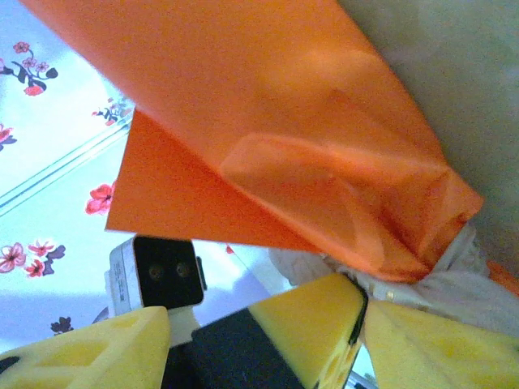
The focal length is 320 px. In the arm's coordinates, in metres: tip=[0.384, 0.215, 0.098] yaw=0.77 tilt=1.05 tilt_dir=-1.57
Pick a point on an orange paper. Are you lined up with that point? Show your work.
Orange paper: pixel (281, 101)
Going straight down, the gripper lands at: (333, 257)
Offset right in the image ≈ -0.035 m
Offset up in the image ≈ 0.037 m
Image right, in the arm's axes = (cos(yaw), sin(yaw)) = (cos(0.77), sin(0.77)) = (0.718, 0.696)
Image up, in the arm's axes = (-sin(yaw), cos(yaw)) = (-0.696, 0.718)
Move = offset right · image right + offset up · image up = -0.035 · (0.718, 0.696) + 0.037 · (-0.696, 0.718) = (-0.051, 0.002) m
Target = tip + move = (0.384, 0.215) + (-0.051, 0.002) = (0.333, 0.217) m
Distance to move = √((-0.051)² + 0.002²) = 0.051 m
Lined up (within 0.02 m)? 0.051 ≥ 0.02, so no
